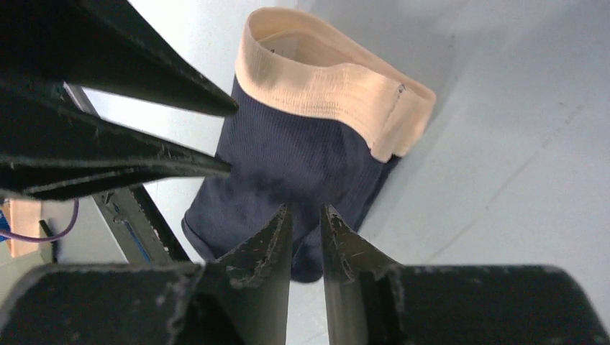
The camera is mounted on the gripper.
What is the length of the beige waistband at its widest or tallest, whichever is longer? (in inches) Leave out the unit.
4.3
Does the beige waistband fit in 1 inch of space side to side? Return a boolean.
False
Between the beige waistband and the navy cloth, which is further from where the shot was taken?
navy cloth
